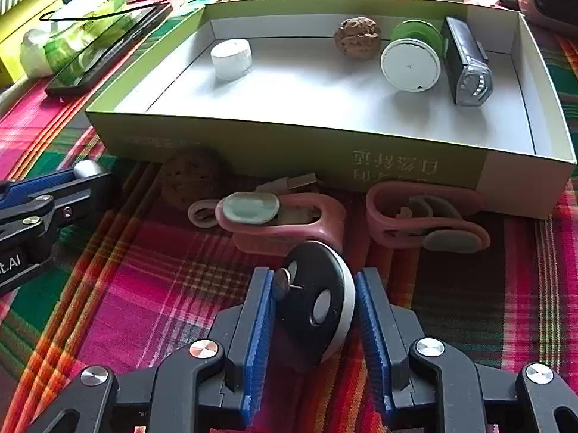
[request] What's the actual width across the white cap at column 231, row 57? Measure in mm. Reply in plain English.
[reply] Measured across, the white cap at column 231, row 57 comes to 27mm.
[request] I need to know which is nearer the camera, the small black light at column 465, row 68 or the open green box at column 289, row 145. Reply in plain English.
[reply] Weighing the small black light at column 465, row 68 against the open green box at column 289, row 145 for camera distance, the nearer is the open green box.
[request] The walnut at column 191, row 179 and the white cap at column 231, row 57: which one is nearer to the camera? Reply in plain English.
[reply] Between the white cap at column 231, row 57 and the walnut at column 191, row 179, the nearer to the camera turns out to be the walnut.
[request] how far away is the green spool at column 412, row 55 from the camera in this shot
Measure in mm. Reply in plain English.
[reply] The distance between the lens and the green spool at column 412, row 55 is 183mm.
